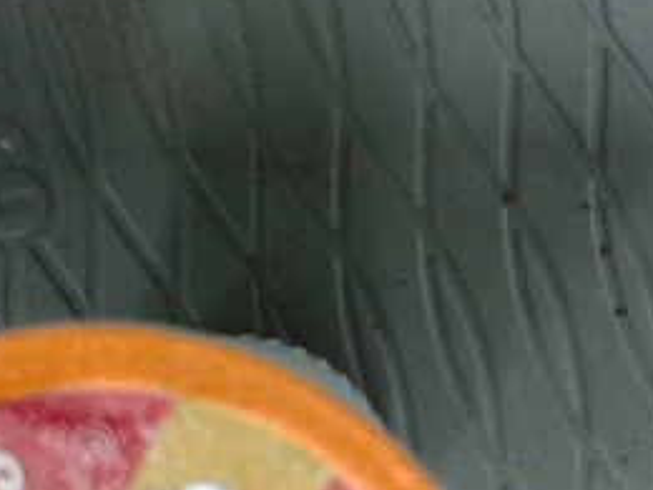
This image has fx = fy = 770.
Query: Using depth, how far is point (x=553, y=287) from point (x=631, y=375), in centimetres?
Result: Close to 1.3 centimetres.
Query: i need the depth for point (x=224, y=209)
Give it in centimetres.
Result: 8.9 centimetres, roughly.
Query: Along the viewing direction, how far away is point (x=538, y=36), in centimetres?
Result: It's 8.5 centimetres away.
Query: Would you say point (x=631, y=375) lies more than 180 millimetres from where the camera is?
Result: no
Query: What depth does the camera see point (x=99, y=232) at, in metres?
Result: Somewhere near 0.090 metres.
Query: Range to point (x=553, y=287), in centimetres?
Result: 8.6 centimetres or so.
